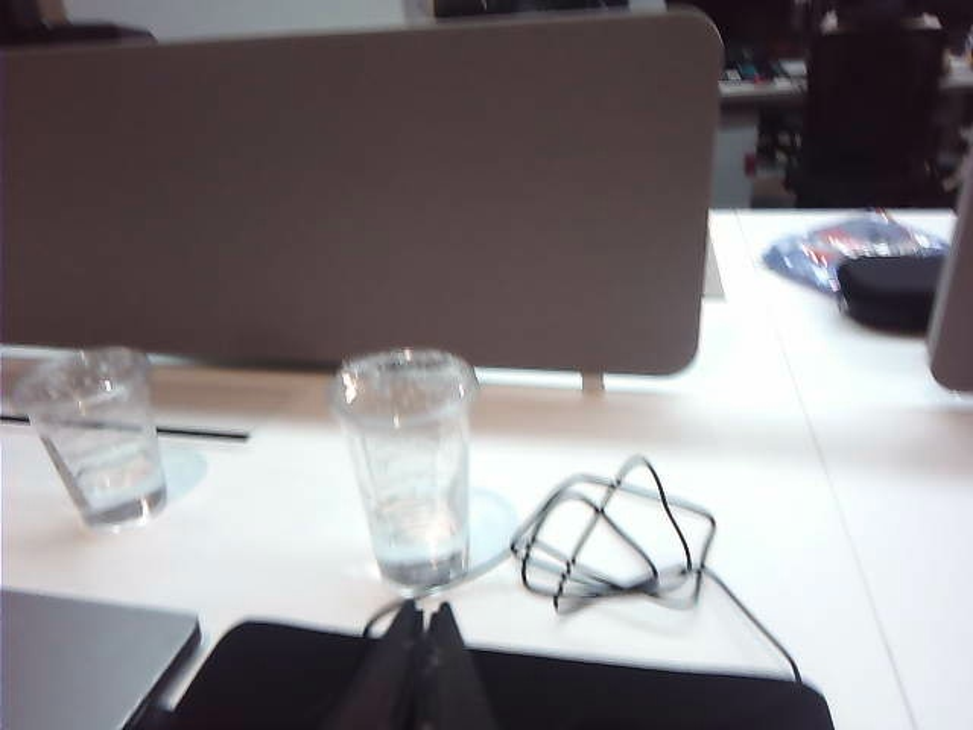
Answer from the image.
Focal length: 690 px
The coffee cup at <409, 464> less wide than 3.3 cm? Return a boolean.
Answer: false
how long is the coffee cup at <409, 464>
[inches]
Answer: 6.5 in
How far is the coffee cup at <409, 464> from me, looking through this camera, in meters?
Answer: 0.419 m
